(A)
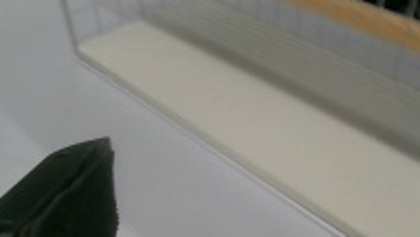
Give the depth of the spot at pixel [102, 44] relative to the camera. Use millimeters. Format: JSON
{"result_mm": 448}

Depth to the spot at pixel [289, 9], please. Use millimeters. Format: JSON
{"result_mm": 499}

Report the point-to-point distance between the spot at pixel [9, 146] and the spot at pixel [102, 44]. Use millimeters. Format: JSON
{"result_mm": 131}

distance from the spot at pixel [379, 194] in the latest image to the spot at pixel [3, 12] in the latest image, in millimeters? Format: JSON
{"result_mm": 442}

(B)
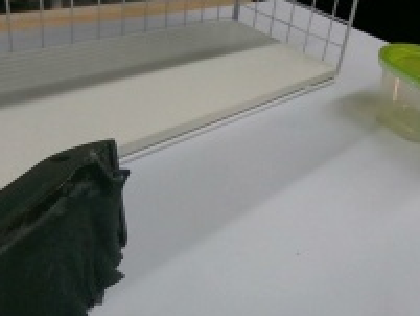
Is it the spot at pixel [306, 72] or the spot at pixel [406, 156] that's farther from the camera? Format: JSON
{"result": "spot at pixel [306, 72]"}

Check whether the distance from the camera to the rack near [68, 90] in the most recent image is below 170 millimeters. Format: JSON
{"result": false}

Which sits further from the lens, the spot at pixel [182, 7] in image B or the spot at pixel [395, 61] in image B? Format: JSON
{"result": "spot at pixel [182, 7] in image B"}

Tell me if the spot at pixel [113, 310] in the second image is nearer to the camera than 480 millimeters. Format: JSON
{"result": true}

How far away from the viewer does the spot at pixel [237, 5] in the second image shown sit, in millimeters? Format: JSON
{"result_mm": 554}

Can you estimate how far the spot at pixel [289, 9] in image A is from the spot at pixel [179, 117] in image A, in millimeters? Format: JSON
{"result_mm": 205}

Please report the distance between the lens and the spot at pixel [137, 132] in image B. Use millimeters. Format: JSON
{"result_mm": 320}

